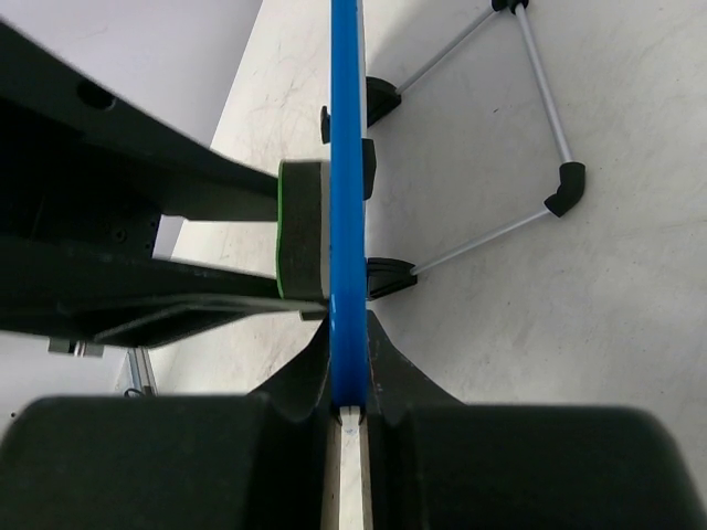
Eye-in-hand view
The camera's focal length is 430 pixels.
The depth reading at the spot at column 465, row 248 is 9.7 inches.
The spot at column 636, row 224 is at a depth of 7.0 inches.
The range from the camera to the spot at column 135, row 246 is 6.1 inches.
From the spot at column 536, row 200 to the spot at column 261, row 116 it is 17.4 inches.
